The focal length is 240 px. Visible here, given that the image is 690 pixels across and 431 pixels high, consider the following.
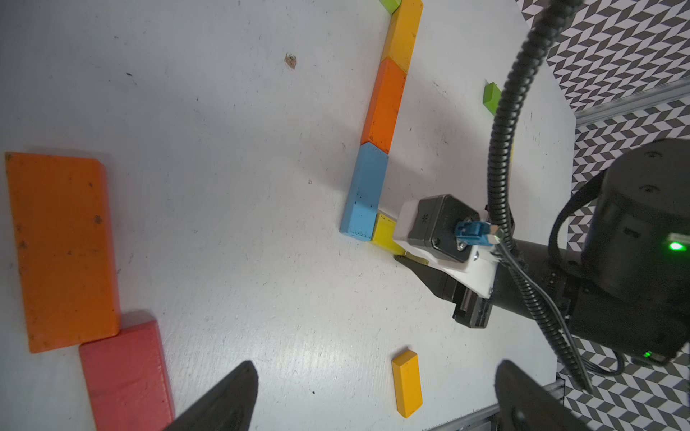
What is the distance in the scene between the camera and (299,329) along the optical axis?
0.690ft

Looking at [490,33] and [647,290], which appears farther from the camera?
[490,33]

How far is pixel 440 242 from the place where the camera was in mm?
149

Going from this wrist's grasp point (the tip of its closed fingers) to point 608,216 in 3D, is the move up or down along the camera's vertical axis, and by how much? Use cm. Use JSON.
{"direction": "up", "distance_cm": 5.7}

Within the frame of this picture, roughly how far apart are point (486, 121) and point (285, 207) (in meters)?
0.368

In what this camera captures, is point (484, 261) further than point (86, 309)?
Yes

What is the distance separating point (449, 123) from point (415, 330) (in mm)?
266

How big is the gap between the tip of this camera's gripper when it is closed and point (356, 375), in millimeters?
178

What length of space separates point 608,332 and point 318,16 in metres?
0.314

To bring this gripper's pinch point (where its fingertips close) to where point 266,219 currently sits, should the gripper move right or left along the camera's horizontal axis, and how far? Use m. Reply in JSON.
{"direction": "left", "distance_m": 0.078}

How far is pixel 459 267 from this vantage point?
16.8cm

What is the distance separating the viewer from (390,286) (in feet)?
0.902

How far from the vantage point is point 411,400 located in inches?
11.04

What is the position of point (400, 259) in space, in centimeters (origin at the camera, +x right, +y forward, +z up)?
(3.9, 25.5, -3.1)

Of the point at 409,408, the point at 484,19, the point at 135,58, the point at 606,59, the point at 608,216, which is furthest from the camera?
the point at 606,59

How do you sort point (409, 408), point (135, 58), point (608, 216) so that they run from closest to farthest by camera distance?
point (608, 216) → point (135, 58) → point (409, 408)

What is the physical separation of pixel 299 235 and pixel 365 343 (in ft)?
0.426

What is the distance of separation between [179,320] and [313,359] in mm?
110

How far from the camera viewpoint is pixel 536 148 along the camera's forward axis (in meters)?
0.541

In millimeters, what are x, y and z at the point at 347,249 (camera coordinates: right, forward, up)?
(-16, 240, -20)

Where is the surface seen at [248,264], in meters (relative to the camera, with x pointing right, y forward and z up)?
(-0.088, 0.185, -0.026)

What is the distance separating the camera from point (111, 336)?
134 mm

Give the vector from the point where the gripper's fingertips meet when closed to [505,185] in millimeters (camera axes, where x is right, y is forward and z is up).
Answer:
(73, 31, 72)

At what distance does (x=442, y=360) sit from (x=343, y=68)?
13.99 inches

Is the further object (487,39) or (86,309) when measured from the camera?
(487,39)

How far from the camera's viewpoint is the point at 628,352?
0.480ft

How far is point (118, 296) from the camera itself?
0.140 meters
